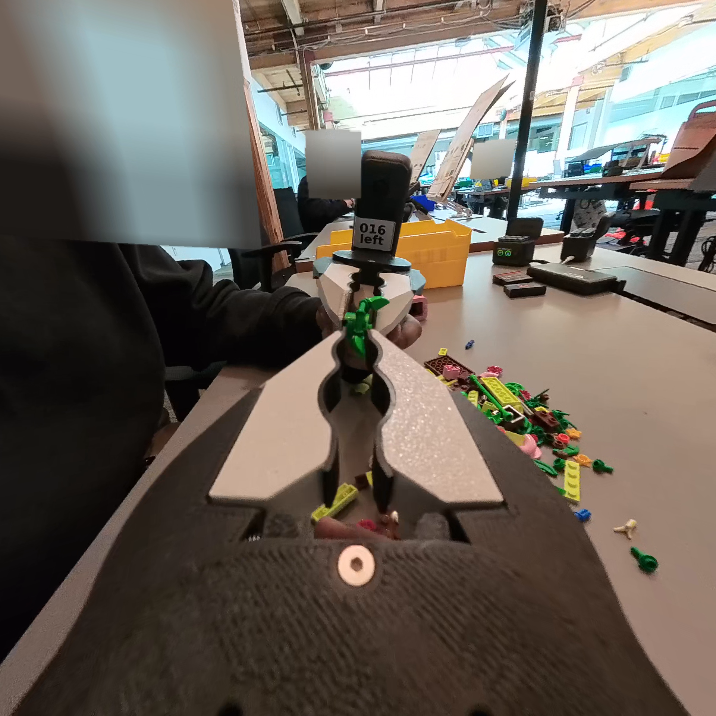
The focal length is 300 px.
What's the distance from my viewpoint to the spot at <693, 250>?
Approx. 2.68 m
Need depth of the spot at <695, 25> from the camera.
Approx. 4.30 m
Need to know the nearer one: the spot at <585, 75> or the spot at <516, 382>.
The spot at <516, 382>
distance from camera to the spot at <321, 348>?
Approx. 0.12 m
